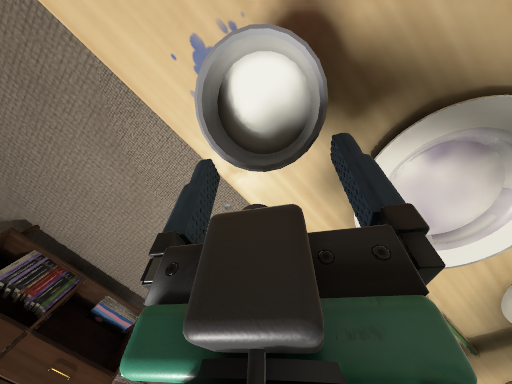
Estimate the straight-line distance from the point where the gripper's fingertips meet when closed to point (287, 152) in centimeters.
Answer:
1.2

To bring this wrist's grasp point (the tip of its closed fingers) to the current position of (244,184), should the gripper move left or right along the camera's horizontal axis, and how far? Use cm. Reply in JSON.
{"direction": "left", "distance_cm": 2.2}

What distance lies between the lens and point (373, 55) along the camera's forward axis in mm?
150

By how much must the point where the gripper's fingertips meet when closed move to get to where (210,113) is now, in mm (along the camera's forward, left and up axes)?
(-7, 38, 27)

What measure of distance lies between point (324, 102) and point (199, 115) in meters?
0.07

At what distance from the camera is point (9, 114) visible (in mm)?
1106

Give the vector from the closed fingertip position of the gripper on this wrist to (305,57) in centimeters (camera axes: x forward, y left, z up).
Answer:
(-3.5, -1.4, 4.2)

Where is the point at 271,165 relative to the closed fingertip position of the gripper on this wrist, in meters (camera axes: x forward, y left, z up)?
(-0.012, 0.000, -0.006)

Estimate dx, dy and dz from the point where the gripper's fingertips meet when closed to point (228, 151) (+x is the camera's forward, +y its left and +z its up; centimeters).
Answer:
(-0.6, 2.7, 0.3)

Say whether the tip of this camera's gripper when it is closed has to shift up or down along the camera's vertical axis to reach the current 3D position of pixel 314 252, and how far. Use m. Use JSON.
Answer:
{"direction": "down", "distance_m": 0.040}

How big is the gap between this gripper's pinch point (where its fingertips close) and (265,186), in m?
0.08

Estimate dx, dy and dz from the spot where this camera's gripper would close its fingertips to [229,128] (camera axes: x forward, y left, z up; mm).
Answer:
(12, 29, 24)

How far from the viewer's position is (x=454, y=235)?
198 mm

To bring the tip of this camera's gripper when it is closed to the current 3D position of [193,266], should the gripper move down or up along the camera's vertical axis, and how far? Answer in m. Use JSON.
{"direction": "down", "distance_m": 0.047}

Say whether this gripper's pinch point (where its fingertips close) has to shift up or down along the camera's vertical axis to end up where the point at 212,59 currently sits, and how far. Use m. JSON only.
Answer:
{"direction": "up", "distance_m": 0.044}

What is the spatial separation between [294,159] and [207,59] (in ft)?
0.22

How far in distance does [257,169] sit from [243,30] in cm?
6.8

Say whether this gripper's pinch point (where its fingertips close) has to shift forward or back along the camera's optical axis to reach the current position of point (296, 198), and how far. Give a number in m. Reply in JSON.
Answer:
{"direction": "forward", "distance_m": 0.084}

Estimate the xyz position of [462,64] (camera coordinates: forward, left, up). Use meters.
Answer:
(0.147, -0.161, 0.099)

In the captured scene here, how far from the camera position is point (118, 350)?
5.096 ft
